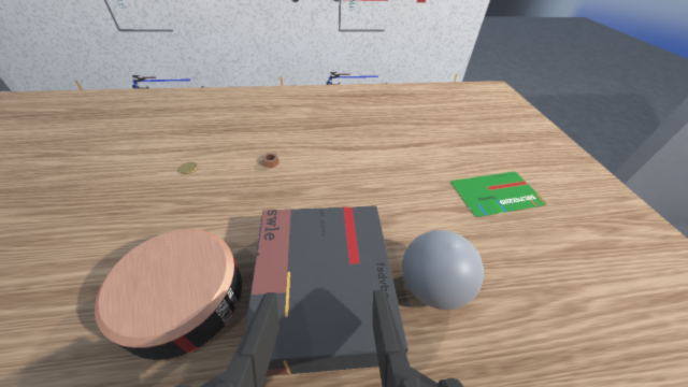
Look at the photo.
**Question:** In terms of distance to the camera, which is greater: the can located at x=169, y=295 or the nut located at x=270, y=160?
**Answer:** The nut

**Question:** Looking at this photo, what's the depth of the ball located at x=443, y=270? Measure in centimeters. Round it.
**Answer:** 18 centimeters

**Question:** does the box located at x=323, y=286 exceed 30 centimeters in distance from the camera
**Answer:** No

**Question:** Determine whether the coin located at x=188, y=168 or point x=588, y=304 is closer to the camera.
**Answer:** Point x=588, y=304

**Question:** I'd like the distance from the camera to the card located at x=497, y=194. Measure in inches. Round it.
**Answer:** 12 inches

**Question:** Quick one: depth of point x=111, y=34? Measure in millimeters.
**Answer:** 514 millimeters

